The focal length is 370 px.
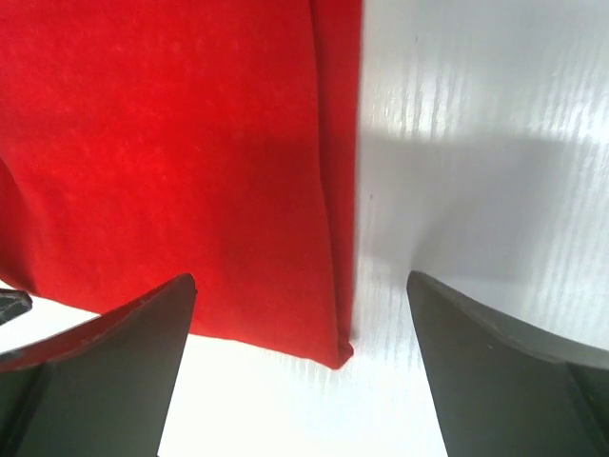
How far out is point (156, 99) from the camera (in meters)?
0.161

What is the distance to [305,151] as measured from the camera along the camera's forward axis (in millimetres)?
143

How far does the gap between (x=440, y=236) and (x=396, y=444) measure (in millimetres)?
116

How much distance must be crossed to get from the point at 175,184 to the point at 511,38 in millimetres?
143

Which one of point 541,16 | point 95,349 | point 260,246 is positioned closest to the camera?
point 95,349

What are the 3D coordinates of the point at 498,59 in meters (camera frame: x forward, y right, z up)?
(0.120, 0.063, 0.057)

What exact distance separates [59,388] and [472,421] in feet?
0.318

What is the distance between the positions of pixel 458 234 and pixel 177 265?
0.434 ft

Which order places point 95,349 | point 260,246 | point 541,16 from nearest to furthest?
point 95,349 < point 541,16 < point 260,246

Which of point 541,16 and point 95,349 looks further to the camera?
point 541,16

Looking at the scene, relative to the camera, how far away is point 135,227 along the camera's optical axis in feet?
0.618

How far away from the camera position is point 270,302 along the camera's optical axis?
17.4 cm

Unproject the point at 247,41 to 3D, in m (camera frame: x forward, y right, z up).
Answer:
(0.140, -0.022, 0.073)

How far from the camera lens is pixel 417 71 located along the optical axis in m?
0.131

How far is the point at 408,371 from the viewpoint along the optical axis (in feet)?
0.567

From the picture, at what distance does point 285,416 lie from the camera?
218 mm

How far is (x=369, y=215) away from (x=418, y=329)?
0.162ft

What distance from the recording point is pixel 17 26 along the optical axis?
0.556 ft

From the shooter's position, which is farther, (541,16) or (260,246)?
(260,246)

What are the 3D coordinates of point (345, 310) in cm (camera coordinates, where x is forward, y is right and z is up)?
(17.3, 1.9, -3.6)

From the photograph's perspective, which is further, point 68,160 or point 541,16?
point 68,160

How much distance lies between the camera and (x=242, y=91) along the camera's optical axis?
14.7 centimetres

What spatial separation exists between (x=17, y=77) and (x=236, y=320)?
162 millimetres
